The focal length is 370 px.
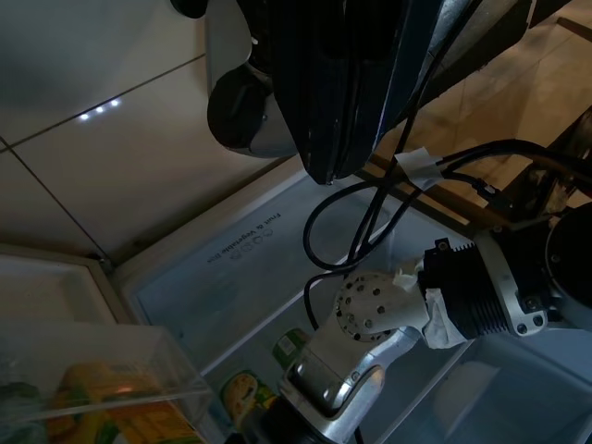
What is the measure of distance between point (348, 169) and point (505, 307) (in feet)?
0.513

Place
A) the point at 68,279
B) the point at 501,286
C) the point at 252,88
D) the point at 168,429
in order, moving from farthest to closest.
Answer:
the point at 68,279 > the point at 252,88 > the point at 168,429 > the point at 501,286

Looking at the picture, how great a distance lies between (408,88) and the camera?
0.245ft

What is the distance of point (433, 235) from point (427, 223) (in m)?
0.024

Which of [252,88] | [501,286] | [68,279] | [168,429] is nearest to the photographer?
[501,286]

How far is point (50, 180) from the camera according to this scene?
529 millimetres

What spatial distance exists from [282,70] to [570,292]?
0.185 m

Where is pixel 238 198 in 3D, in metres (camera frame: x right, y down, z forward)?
(-0.115, -0.060, 0.729)

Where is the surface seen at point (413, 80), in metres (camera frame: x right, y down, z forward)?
(0.024, -0.030, 0.073)

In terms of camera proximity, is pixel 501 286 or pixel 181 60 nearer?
pixel 501 286

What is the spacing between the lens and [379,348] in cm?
24.4

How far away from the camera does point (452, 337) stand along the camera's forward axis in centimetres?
23.1

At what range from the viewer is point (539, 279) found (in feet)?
0.642

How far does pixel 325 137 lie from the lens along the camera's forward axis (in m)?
0.084

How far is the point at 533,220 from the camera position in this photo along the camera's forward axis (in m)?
0.214

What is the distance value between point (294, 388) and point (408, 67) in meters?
0.234

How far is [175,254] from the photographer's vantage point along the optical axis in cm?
64.0

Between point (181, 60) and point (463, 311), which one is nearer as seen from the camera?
point (463, 311)

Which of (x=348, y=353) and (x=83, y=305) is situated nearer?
(x=348, y=353)

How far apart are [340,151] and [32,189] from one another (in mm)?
581

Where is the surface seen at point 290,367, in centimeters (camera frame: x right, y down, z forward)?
(-0.4, 10.0, 26.4)

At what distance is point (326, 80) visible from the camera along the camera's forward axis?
2.78 inches

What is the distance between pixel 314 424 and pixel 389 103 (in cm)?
22.4
